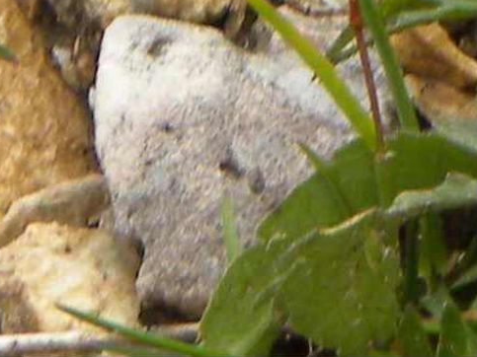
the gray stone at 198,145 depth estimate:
0.226 m
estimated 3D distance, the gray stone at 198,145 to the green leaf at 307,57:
0.034 m
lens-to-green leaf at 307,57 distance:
0.193 m
